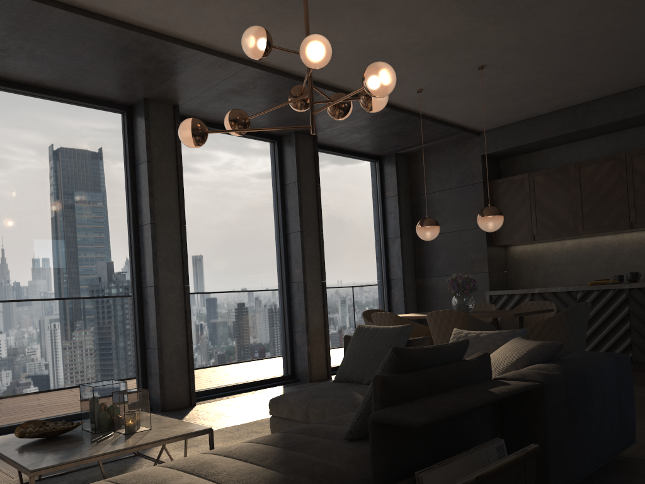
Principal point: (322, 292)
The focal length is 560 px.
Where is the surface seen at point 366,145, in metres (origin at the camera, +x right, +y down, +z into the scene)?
(0.60, -1.98, 7.47)

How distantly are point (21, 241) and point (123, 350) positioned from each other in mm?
1336

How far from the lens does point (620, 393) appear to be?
299cm

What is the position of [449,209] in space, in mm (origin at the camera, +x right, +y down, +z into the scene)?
(1766, -1161, 7740)

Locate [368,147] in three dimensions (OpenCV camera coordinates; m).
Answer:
(0.62, -1.98, 7.60)

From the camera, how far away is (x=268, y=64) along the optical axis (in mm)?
4855

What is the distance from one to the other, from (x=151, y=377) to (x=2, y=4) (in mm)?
3260

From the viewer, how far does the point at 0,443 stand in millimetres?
2977

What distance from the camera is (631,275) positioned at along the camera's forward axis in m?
6.30

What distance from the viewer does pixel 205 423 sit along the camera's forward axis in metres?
4.69

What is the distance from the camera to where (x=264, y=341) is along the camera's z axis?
6.56 meters

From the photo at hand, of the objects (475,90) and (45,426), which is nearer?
(45,426)

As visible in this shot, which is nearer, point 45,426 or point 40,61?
point 45,426

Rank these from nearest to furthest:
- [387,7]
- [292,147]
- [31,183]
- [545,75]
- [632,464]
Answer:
[632,464] → [387,7] → [31,183] → [545,75] → [292,147]

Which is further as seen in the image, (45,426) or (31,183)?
(31,183)

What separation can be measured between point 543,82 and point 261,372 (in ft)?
14.3

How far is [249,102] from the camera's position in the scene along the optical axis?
5.61m

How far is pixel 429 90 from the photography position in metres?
5.71

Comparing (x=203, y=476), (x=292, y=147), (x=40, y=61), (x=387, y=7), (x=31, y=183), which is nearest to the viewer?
(x=203, y=476)

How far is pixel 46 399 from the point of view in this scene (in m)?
4.87

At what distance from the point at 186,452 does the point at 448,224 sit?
5.50m

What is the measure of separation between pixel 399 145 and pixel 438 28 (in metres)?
3.20

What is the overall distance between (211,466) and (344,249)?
5669mm
